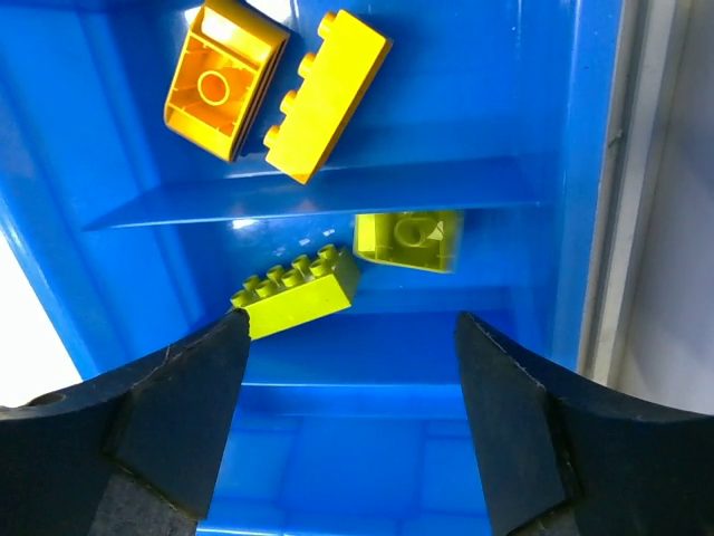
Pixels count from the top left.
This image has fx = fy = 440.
nearest to cam (the surface at [270, 225]|the surface at [113, 357]) = The surface at [113, 357]
the surface at [366, 89] distance from lens = 17.7 cm
3D distance between the surface at [366, 89] and the surface at [250, 29] = 5.1 cm
depth reading for the surface at [250, 29] = 17.0 cm
the surface at [111, 327]–the surface at [270, 225] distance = 8.7 cm
